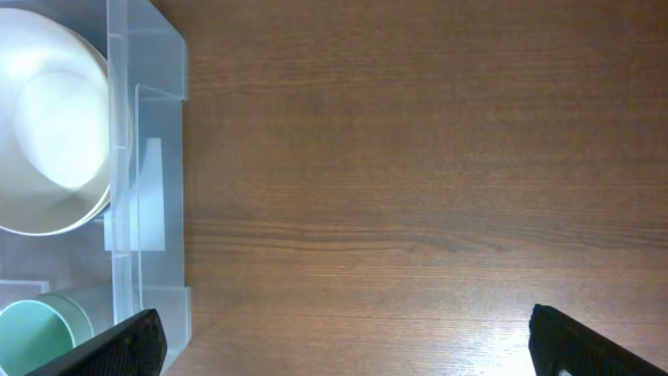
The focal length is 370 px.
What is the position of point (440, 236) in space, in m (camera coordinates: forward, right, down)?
(0.387, 0.111, 0.051)

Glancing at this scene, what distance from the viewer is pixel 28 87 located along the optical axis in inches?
15.20

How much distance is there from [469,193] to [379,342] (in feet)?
0.604

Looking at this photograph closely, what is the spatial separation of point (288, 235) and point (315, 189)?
5.8 centimetres

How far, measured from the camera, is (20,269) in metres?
0.429

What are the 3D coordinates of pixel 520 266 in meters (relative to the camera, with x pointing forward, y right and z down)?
(0.380, 0.193, 0.081)

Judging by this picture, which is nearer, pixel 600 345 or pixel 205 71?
pixel 600 345

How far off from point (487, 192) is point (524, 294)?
11.3cm

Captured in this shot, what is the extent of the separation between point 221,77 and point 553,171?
36.2 centimetres

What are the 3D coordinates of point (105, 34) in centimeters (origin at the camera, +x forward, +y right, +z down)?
(37.3, -22.8, -15.3)

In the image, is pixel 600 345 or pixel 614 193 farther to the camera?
pixel 614 193

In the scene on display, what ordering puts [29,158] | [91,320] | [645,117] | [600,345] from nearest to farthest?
[600,345], [91,320], [645,117], [29,158]

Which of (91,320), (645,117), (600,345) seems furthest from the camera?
(645,117)

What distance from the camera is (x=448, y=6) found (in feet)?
1.255

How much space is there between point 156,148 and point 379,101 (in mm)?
245

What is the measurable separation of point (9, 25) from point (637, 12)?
59.5cm

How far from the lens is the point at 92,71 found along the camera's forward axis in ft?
1.174

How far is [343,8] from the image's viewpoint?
0.392 m

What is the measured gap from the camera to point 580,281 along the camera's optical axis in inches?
14.76

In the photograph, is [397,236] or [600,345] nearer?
[600,345]

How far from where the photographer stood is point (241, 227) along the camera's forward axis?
40.5 centimetres

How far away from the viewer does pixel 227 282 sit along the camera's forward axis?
1.338 ft

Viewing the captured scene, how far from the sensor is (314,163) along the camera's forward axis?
0.397m
